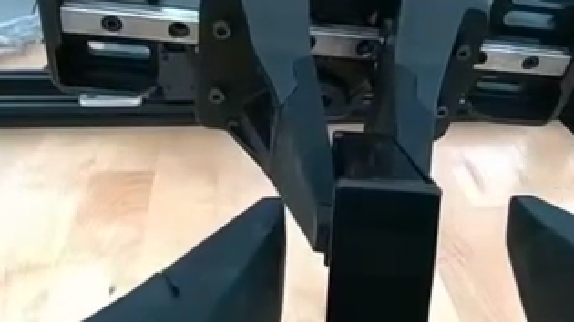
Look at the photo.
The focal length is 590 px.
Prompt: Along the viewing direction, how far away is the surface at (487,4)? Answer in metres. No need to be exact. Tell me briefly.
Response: Relative to the camera, the surface at (487,4) sits at a depth of 0.18 metres.

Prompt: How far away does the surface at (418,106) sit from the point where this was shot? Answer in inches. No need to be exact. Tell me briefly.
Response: In this image, the depth of the surface at (418,106) is roughly 6 inches.

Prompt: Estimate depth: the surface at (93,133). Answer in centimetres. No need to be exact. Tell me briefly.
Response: The surface at (93,133) is at a depth of 51 centimetres.

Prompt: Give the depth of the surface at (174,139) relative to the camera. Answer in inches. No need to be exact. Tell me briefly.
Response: The camera sees the surface at (174,139) at a depth of 20 inches.

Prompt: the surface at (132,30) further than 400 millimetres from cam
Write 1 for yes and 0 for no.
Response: 0

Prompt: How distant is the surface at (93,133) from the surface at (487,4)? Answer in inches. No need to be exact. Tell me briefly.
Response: The distance from the surface at (487,4) to the surface at (93,133) is 16 inches.

